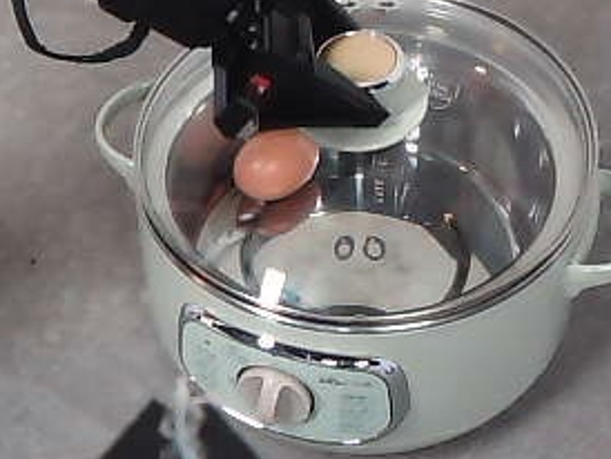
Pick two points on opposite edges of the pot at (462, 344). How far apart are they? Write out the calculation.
True span: about 25.8 cm
Edges: (165, 342), (582, 89)
Apparent span = sqrt((582 - 165)^2 + (342 - 89)^2) = 488 px
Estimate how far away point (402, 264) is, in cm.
62.1
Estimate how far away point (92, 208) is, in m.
0.702
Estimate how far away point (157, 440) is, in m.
0.113
